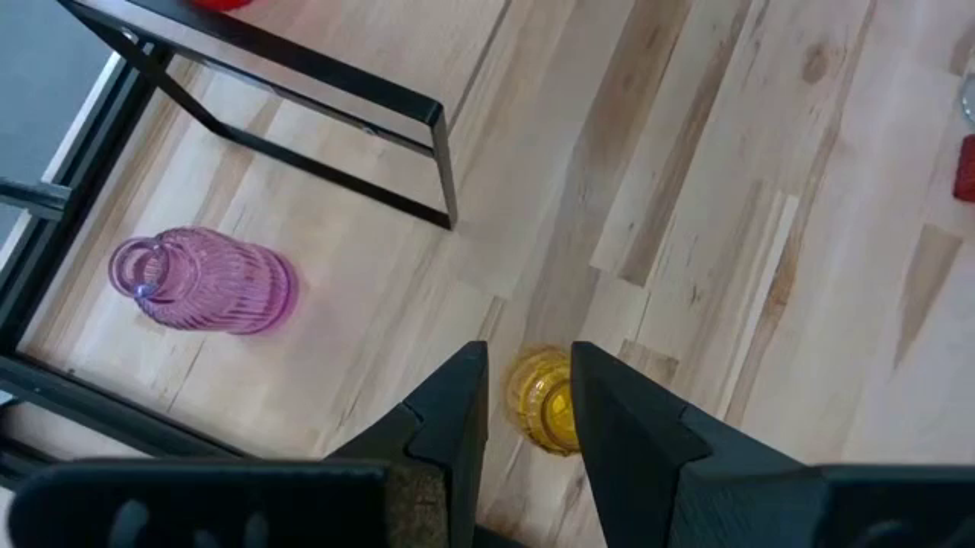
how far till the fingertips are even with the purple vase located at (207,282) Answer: 15.6 centimeters
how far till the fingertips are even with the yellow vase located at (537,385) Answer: 13.7 centimeters
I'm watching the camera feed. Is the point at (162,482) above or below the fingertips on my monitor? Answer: below
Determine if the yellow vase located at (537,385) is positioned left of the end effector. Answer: no
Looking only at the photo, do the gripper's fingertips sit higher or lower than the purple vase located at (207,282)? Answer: lower
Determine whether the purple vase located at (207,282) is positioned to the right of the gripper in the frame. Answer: no
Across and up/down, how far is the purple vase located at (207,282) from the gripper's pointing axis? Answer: left: 16.7 centimeters, down: 3.9 centimeters
